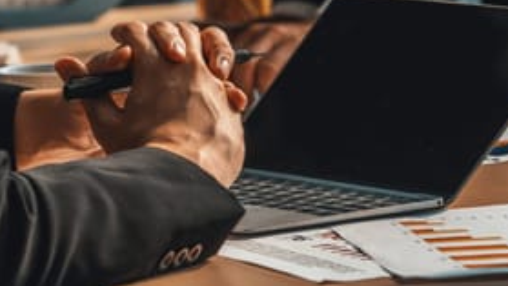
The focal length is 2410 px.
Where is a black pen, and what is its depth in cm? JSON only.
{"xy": [122, 79], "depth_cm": 177.6}
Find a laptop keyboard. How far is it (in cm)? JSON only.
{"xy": [308, 195], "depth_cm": 180.3}
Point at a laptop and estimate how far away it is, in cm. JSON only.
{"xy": [388, 108], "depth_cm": 189.3}
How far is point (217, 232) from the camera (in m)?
1.662
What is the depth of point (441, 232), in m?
1.696
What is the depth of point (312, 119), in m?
1.922
